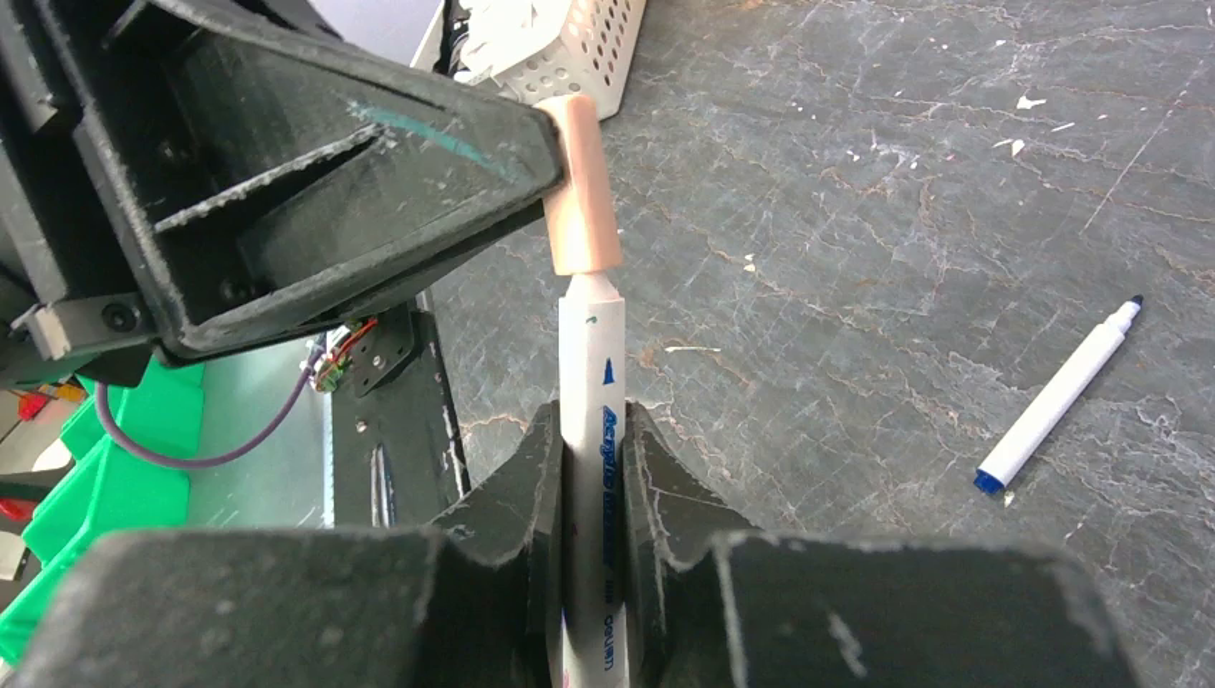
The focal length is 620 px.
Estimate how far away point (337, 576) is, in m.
0.033
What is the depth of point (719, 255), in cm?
34.6
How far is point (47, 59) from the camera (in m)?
0.116
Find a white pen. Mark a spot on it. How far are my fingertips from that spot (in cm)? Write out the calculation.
Where the fingertips would meet: pixel (597, 415), depth ~ 15.0 cm
White pen: pixel (1006, 459), depth ~ 21.1 cm
Forward = object depth - fingertip depth = 21.1 - 15.0 = 6.1 cm
Right of the fingertips ~ 14.0 cm
Down from the fingertips ~ 2.2 cm
Distance = sqrt(forward**2 + right**2 + down**2) = sqrt(6.1**2 + 14.0**2 + 2.2**2) = 15.4 cm
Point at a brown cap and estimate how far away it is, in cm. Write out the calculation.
Pixel: (579, 214)
Edges: (560, 98), (590, 272)
Size in the image = sqrt((590 - 560)**2 + (272 - 98)**2) = 177 px
Actual size ~ 3.1 cm
Distance = focal length * actual size / size in the image = 620 * 3.1 / 177 = 10.9 cm
